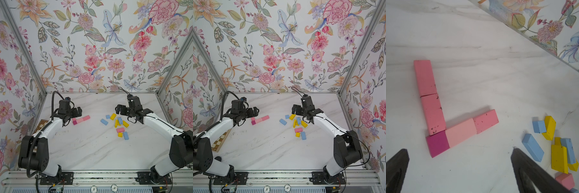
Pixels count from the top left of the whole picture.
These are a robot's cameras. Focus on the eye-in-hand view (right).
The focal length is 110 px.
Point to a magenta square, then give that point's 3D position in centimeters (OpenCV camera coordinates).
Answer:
[438, 143], at (-7.1, 7.0, 16.2)

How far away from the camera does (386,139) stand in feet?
0.436

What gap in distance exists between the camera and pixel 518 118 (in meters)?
0.308

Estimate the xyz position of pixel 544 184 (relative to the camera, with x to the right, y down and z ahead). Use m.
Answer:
(0.034, 0.047, 0.071)

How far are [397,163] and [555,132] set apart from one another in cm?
43.7

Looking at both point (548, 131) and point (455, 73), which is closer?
point (455, 73)

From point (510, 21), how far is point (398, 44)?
1.286 ft

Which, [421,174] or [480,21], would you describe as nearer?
[421,174]

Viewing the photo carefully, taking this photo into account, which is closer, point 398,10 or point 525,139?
point 398,10

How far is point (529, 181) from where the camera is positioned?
0.297 feet

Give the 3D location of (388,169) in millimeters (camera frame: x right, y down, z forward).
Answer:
(-61, 45, 61)

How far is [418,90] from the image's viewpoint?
17.1 centimetres

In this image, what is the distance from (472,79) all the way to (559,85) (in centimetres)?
39.9

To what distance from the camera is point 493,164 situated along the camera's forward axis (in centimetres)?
23.5

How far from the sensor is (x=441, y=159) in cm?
17.4

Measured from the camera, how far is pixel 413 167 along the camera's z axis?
0.148 m

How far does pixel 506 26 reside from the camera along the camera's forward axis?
1.221 ft

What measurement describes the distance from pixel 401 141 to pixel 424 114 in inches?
1.95
